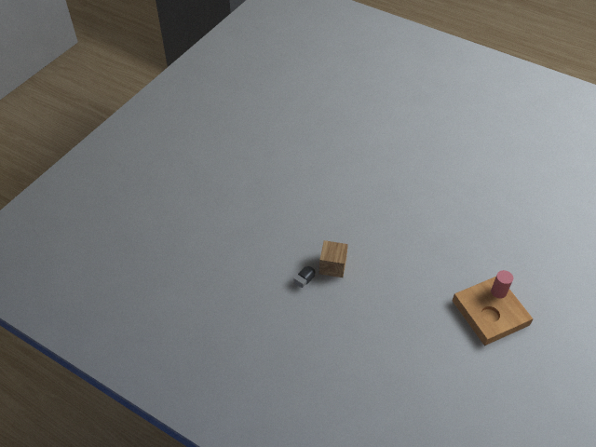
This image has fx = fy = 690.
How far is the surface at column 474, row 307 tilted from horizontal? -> 0°.
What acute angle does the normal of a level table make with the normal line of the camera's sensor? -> 39°.
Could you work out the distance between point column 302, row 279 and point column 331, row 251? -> 6 cm.
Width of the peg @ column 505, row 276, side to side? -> 2 cm.
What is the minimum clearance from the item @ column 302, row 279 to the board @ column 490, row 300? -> 20 cm.
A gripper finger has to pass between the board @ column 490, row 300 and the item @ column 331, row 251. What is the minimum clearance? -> 16 cm.
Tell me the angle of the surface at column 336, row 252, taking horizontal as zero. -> 0°.
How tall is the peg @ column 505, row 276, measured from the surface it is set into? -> 4 cm.
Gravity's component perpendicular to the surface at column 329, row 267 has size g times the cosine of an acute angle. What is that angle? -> 90°.
